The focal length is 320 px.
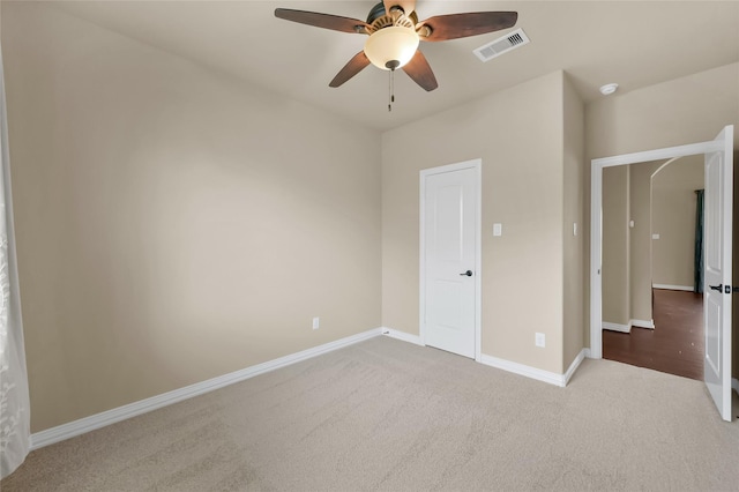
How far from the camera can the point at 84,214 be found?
2094 millimetres

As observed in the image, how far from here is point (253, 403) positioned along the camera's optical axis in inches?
96.5

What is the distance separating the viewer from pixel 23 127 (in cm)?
189

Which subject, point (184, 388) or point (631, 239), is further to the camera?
point (631, 239)

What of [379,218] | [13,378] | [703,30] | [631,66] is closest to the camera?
[13,378]

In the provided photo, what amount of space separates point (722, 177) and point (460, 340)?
2.46 metres

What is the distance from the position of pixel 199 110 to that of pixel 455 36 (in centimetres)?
206

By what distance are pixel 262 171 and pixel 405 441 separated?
251 centimetres

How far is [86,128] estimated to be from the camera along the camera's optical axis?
2098 mm

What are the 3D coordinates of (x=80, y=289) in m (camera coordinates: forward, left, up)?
(2.08, 1.90, -0.28)

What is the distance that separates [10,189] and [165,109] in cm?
110

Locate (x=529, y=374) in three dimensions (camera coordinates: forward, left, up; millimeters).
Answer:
(2895, -1465, -1180)

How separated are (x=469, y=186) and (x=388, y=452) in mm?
2564

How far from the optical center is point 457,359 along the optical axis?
3.31 metres

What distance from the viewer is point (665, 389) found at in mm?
2611

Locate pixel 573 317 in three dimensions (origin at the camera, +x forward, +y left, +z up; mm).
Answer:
(3025, -1952, -680)

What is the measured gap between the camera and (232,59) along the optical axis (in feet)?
8.27

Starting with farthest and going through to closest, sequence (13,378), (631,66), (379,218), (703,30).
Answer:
(379,218) → (631,66) → (703,30) → (13,378)

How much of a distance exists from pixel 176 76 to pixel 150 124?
449 mm

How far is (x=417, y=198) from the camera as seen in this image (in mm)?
3832

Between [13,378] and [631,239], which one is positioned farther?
[631,239]

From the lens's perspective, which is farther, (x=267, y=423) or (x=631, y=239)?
(x=631, y=239)

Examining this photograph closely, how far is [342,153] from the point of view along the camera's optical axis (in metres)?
3.71
